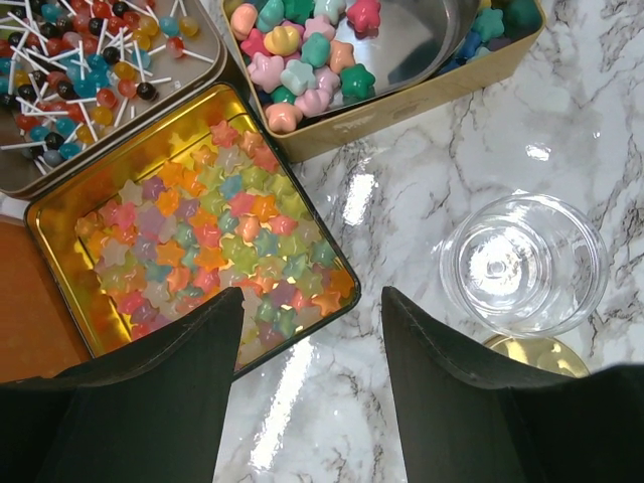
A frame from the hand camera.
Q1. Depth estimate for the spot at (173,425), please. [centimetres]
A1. 8.4 cm

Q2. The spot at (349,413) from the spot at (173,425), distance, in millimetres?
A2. 217 mm

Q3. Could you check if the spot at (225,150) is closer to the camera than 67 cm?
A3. yes

